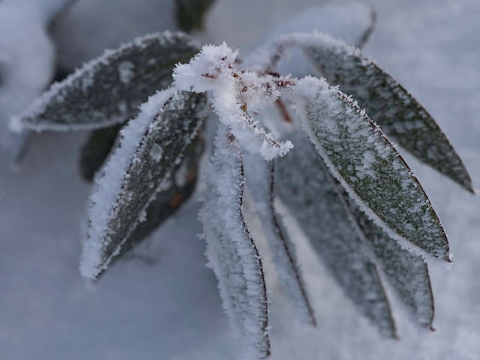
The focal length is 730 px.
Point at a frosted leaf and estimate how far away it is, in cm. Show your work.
Location: (331, 232)
Edge pixels: (290, 137), (390, 336)
Size in the image = sqrt((390 - 290)^2 + (336 - 137)^2) = 223 px
Physical size ≈ 9.0 cm
Depth = focal length * physical size / size in the image = 730 * 9.0 / 223 = 29.5 cm
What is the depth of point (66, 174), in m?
0.330
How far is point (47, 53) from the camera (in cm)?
31.1
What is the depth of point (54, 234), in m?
0.318
